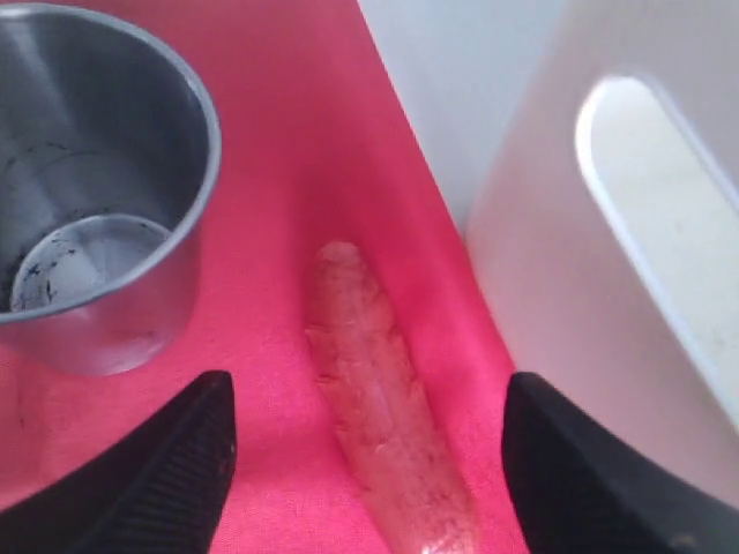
Prompt: how far the red cloth at column 290, row 139 from the sausage at column 381, row 439
[cm] Roughly is fine.
Response: Straight line: 11 cm.

Prompt: how far the spot at pixel column 161, row 300 from the spot at pixel column 631, row 518
[cm] Roughly is fine.
Response: Straight line: 11 cm.

Prompt: how far the spot at pixel column 592, row 314 from the spot at pixel column 219, row 473
[cm] Roughly is fine.
Response: Straight line: 9 cm.

Prompt: how far the spot at pixel column 440, row 386 from the spot at pixel column 447, row 60
[cm] Roughly is fine.
Response: Straight line: 14 cm.

